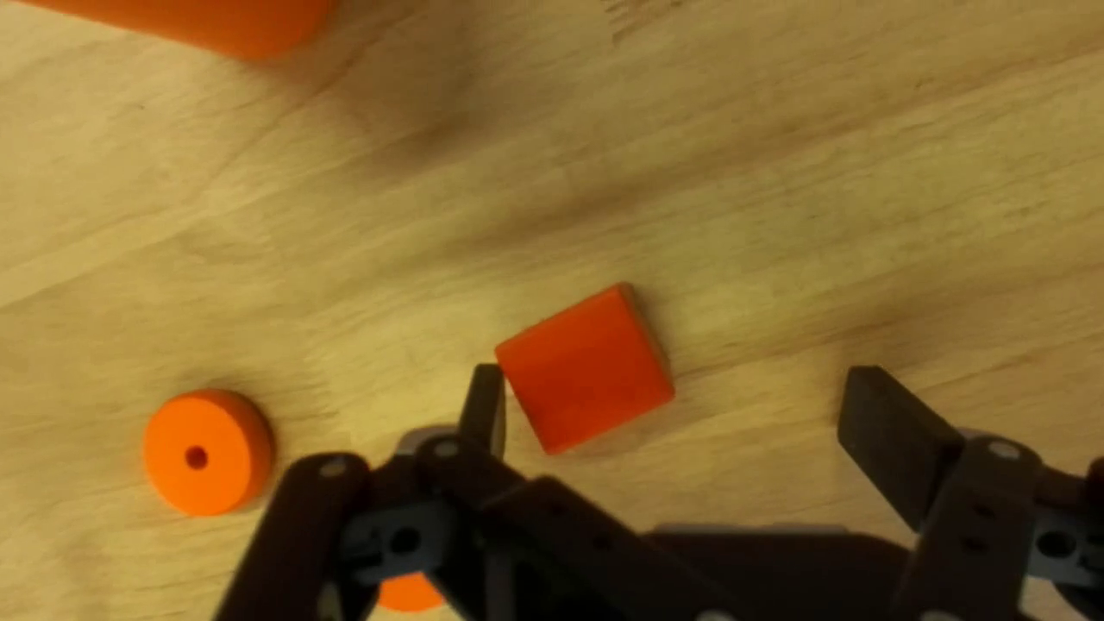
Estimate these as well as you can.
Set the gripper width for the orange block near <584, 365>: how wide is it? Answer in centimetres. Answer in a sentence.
The breadth of the orange block near <584, 365> is about 3.6 centimeters.
